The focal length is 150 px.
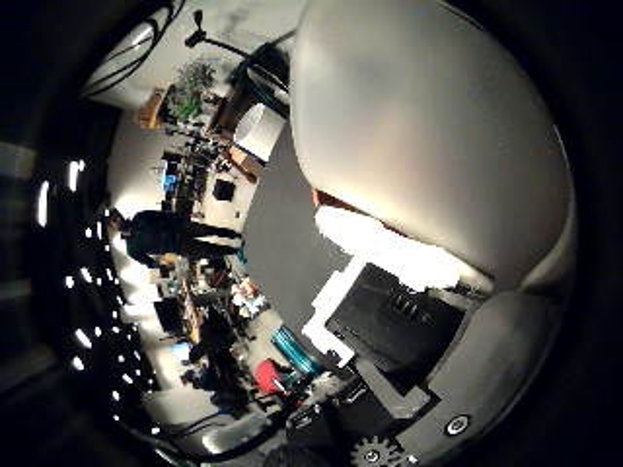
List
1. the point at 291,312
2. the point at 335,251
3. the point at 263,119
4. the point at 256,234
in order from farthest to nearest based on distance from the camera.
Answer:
1. the point at 263,119
2. the point at 256,234
3. the point at 291,312
4. the point at 335,251

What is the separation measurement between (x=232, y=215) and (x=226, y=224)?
282 millimetres

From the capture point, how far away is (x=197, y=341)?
1243 millimetres

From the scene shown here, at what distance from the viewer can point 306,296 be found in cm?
33.6

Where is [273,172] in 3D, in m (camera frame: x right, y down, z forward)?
(-0.119, -0.180, 0.434)

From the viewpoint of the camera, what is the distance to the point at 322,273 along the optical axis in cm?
31.7

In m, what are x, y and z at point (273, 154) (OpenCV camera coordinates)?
(-0.125, -0.245, 0.443)

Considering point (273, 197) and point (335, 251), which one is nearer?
point (335, 251)

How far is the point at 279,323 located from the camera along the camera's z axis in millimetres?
1711

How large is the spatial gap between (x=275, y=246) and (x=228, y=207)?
258.9 cm

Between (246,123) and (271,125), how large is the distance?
26.7 cm

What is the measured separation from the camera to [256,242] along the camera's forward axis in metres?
0.46

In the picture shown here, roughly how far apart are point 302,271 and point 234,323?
9.630 feet

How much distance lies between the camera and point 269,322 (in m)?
1.82

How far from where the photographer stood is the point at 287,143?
1.344 ft

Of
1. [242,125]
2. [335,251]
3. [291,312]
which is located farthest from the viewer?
[242,125]

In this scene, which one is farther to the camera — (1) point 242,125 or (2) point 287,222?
(1) point 242,125

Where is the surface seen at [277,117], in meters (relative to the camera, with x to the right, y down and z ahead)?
(-0.201, -0.651, 0.721)

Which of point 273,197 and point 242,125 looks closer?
point 273,197

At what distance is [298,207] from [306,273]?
6.34 inches

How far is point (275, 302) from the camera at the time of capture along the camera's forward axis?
1.304ft

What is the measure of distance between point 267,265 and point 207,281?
125.41 inches

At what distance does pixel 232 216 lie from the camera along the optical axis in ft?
7.83
